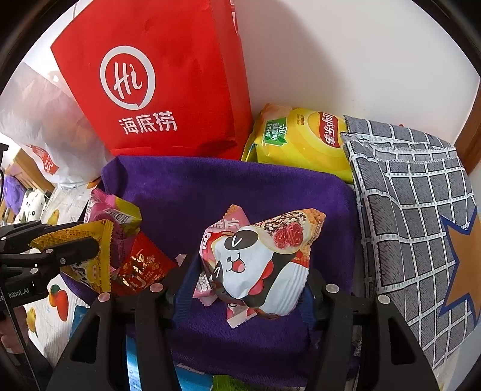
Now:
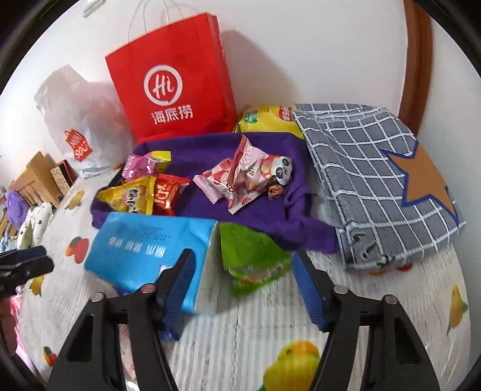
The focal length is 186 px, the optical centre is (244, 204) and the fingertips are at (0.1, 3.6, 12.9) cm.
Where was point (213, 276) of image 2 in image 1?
out of view
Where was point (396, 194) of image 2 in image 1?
[440, 297]
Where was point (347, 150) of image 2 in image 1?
[408, 220]
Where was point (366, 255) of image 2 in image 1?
out of view
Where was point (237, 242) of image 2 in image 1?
out of view
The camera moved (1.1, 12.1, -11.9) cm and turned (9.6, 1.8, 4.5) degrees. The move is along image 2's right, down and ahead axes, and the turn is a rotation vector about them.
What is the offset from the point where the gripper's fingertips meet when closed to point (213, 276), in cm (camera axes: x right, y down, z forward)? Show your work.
Match in image 1: out of view, so can't triangulate
Depth by eye ≈ 15.5 cm
Right of the camera ≈ -2.7 cm
Down from the camera ≈ 6.4 cm
Offset = (right, down, depth) − fingertips = (-2.7, 6.4, 15.5) − (0.1, 3.6, 12.9) = (-2.8, 2.8, 2.6) cm
Would closing now pinch that exact spot? no
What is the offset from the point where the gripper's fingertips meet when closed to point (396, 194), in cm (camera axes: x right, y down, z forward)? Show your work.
Match in image 1: (440, 297)
Lens distortion: too large to triangulate
Depth by eye ≈ 20.5 cm
Right of the camera ≈ 22.3 cm
Down from the camera ≈ -1.6 cm
Offset = (right, down, depth) − fingertips = (22.3, -1.6, 20.5) − (0.1, 3.6, 12.9) = (22.2, -5.2, 7.6) cm
Would closing now pinch that exact spot? no
